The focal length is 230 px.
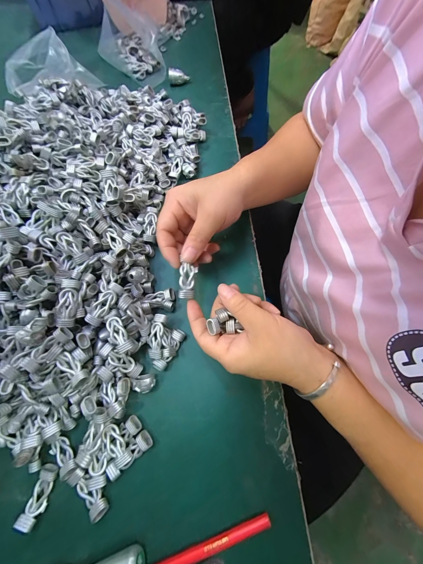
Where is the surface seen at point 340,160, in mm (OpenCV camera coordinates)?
(120, -113, 204)

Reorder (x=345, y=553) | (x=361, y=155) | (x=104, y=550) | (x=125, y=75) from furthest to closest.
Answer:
(x=345, y=553), (x=125, y=75), (x=104, y=550), (x=361, y=155)

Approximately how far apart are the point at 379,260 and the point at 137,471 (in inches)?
11.64

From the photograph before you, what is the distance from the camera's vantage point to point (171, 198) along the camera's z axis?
23.2cm

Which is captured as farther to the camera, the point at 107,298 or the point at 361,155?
the point at 107,298

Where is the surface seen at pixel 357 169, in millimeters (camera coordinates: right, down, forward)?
(131, -101, 197)

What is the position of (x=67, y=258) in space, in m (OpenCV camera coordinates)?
(-0.154, -0.026, 0.255)

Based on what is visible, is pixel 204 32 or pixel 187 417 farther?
pixel 204 32

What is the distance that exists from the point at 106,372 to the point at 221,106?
448mm

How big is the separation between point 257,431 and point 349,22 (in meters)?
2.087

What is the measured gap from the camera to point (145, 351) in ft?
0.877

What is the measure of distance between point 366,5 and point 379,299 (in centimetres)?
176.6

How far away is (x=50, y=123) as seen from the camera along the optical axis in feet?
0.985

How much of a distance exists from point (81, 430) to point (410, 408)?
0.284 metres

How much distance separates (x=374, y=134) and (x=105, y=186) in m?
0.285

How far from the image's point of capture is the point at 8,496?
23.0 centimetres

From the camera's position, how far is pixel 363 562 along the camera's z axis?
0.762 m

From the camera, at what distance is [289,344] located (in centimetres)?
19.0

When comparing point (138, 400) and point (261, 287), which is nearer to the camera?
point (138, 400)

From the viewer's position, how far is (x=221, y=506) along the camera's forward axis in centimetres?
21.5

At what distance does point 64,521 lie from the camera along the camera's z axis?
217 millimetres

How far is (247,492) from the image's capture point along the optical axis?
0.218m

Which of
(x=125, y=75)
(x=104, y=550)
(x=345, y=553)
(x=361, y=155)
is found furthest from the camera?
(x=345, y=553)
